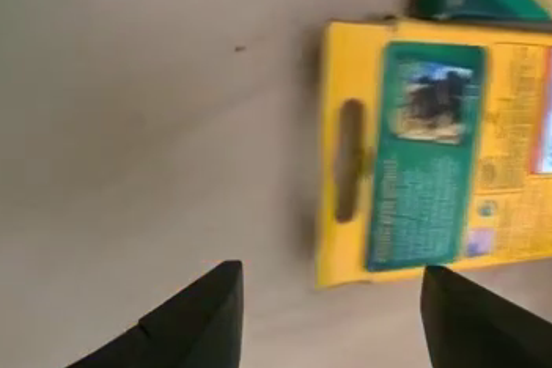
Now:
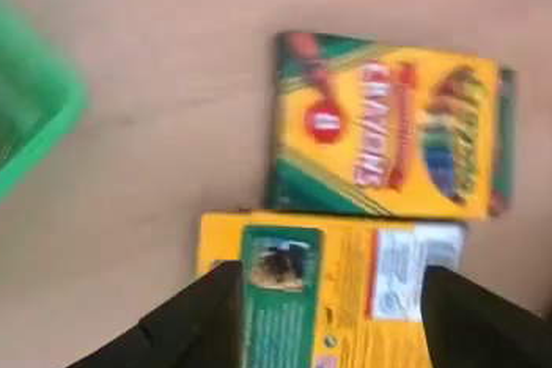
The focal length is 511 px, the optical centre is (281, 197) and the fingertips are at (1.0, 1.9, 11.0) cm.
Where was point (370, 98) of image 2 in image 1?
out of view
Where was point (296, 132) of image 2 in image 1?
out of view
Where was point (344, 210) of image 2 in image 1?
[526, 14]
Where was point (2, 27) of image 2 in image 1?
out of view
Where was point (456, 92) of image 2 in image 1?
out of view
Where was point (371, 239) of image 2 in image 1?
[547, 62]
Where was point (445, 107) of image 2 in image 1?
out of view
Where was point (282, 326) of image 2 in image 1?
[430, 192]
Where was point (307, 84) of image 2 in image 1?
out of view
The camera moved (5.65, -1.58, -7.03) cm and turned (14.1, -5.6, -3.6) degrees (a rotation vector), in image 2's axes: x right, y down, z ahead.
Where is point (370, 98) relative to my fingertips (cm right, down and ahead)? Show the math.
Same point in image 1: out of view, so can't triangulate
Depth ~ 21.2 cm
Right of the camera = (x - centre x) * depth / focal length = (370 - 281) * 21.2 / 511 = 3.7 cm
Down from the camera = (y - centre y) * depth / focal length = (98 - 197) * 21.2 / 511 = -4.1 cm
From the fingertips = (right, down, depth) - fingertips = (3.7, -4.1, 21.2) - (1.0, 1.9, 11.0) = (2.7, -6.0, 10.2) cm
Between the fingers? no
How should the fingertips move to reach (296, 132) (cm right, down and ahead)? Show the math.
Same point in image 1: out of view, so can't triangulate
Depth ~ 20.2 cm
Right of the camera = (x - centre x) * depth / focal length = (296 - 281) * 20.2 / 511 = 0.6 cm
Down from the camera = (y - centre y) * depth / focal length = (132 - 197) * 20.2 / 511 = -2.6 cm
From the fingertips = (right, down, depth) - fingertips = (0.6, -2.6, 20.2) - (1.0, 1.9, 11.0) = (-0.4, -4.5, 9.2) cm
Between the fingers? no
